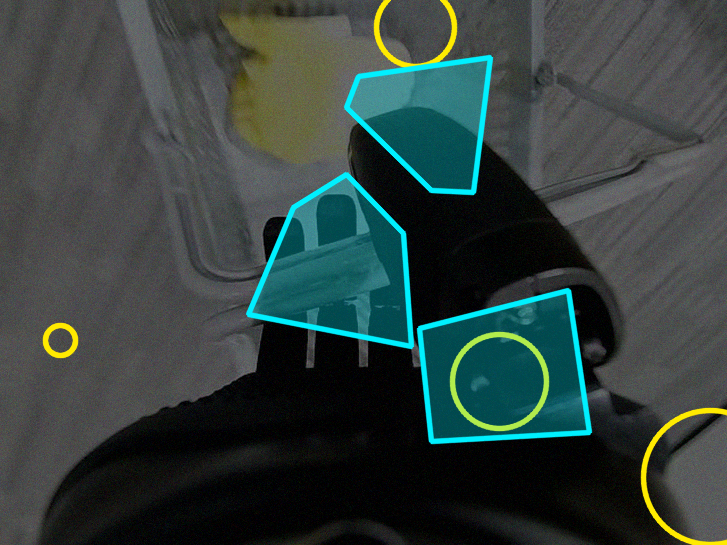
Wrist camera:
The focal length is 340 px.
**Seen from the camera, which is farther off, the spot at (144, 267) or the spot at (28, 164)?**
spot at (144, 267)

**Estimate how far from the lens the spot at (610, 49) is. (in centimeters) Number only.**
72

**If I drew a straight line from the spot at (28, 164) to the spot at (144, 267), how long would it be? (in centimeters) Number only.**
24

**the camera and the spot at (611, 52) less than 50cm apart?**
no

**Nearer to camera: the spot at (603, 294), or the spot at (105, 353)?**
spot at (603, 294)

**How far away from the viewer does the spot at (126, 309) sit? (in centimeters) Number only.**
70

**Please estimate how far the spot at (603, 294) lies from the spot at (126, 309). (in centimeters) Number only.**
84

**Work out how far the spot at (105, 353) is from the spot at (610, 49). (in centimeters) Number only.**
126

